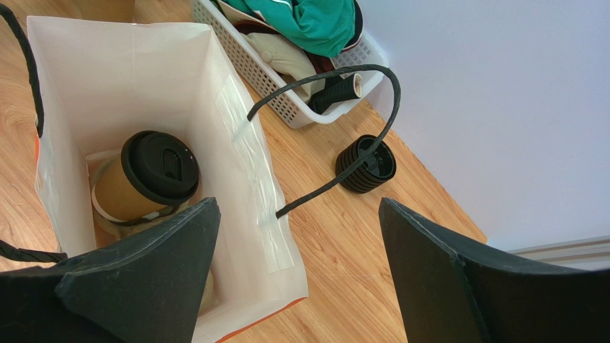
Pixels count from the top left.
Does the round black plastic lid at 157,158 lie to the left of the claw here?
yes
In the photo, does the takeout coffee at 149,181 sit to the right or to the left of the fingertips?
left
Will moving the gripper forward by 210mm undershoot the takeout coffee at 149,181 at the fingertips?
no
